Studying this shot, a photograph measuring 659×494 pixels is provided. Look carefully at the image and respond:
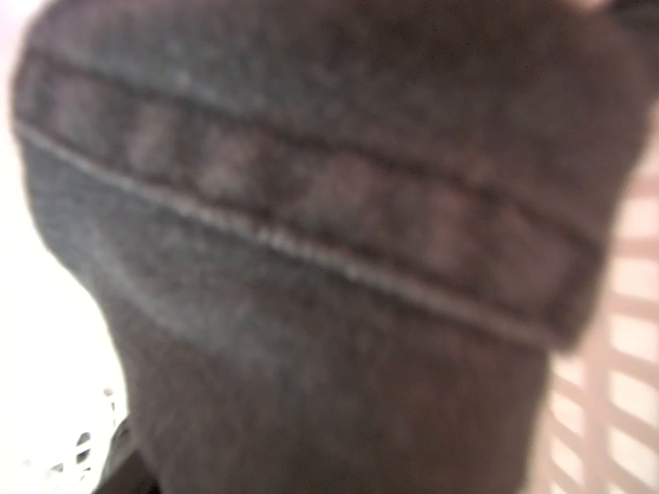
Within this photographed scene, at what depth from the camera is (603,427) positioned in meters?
0.125

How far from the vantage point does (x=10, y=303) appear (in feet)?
0.743

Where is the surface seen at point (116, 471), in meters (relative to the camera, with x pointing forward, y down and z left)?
(0.067, 0.055, 0.056)

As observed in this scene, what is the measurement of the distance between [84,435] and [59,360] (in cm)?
6.0

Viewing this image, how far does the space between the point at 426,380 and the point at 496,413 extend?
0.096 ft

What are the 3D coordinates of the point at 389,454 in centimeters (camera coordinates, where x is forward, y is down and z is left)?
(7.5, 5.1, -1.5)

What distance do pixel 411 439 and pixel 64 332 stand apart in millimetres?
277

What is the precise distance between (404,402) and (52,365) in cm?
29.4

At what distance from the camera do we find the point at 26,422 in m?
0.219

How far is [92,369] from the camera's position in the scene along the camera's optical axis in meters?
0.198

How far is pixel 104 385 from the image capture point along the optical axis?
0.638 feet

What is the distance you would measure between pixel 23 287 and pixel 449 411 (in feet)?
1.123

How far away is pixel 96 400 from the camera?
19.7 cm

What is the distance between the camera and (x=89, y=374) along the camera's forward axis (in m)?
0.199

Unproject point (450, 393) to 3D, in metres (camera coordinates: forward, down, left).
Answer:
(0.085, 0.039, -0.034)

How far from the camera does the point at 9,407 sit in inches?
8.87

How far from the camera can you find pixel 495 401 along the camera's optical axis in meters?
0.094

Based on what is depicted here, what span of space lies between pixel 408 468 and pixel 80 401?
26.3cm
